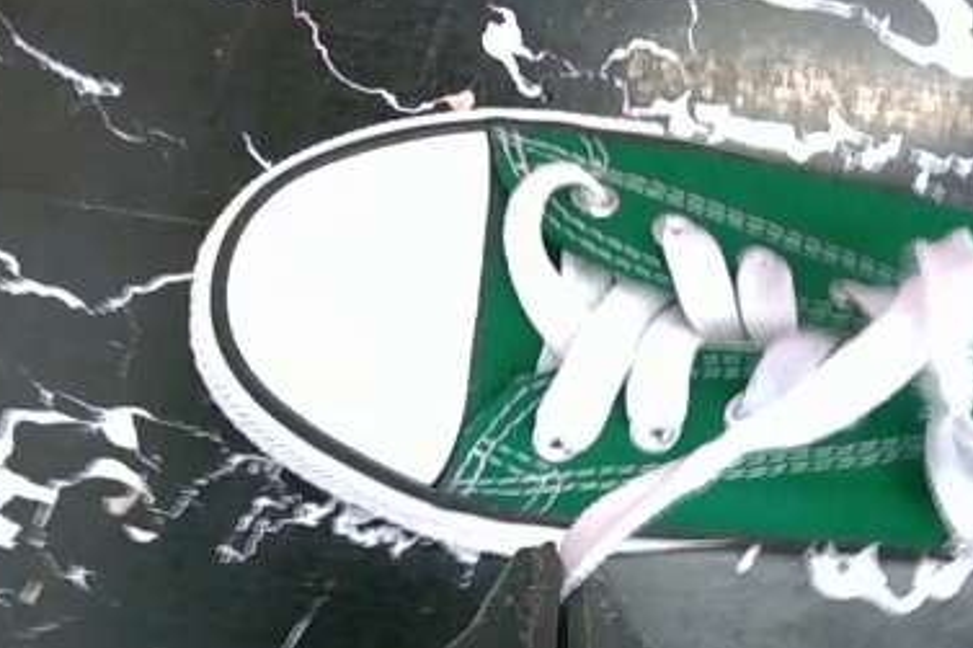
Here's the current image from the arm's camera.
measured depth of the white toe cap at pixel (354, 274)	19 centimeters
the white toe cap at pixel (354, 274) width, estimated	5 centimeters
estimated depth of the shoe at pixel (509, 326)	19 centimeters
